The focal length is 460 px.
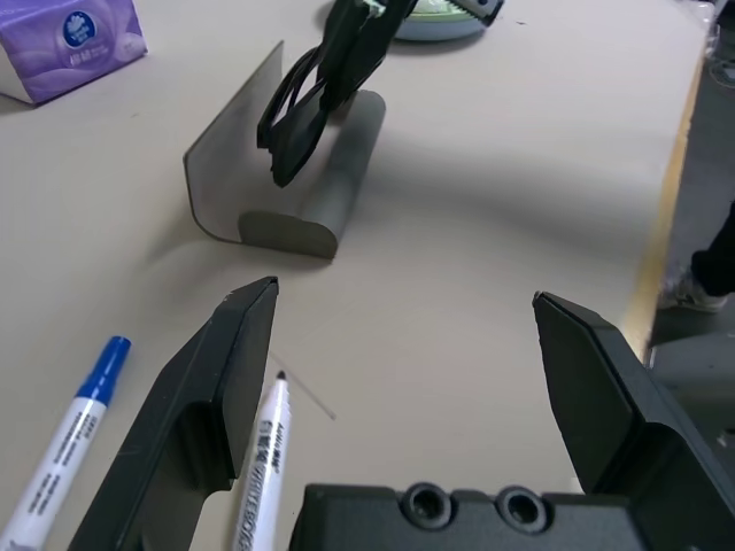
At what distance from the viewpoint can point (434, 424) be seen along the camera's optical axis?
206mm

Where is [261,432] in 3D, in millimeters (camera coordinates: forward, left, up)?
(187, 44, -63)

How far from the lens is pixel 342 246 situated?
275 millimetres

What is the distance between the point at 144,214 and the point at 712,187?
1731 millimetres

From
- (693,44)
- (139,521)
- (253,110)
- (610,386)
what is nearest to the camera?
(139,521)

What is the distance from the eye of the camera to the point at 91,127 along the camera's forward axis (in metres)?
0.344

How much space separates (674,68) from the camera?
1.494ft

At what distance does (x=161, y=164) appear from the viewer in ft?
1.048

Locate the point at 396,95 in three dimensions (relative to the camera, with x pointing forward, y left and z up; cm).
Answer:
(39.8, -2.6, 16.3)

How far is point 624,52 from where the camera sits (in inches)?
18.82

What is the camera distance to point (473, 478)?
191 mm

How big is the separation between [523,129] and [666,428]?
339 millimetres

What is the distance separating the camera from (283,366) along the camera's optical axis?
22.2cm

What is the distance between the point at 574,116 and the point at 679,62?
189mm

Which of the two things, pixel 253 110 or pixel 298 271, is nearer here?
pixel 298 271

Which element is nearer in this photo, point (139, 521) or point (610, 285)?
point (139, 521)

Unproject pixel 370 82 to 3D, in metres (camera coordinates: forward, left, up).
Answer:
(0.411, -0.003, 0.182)

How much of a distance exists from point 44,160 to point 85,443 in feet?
0.757

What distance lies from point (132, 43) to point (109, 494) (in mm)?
460

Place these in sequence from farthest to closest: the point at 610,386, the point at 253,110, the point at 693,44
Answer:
the point at 693,44 → the point at 253,110 → the point at 610,386

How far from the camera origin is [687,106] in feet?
1.334

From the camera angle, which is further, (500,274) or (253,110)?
(253,110)

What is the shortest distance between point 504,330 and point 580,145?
0.202m
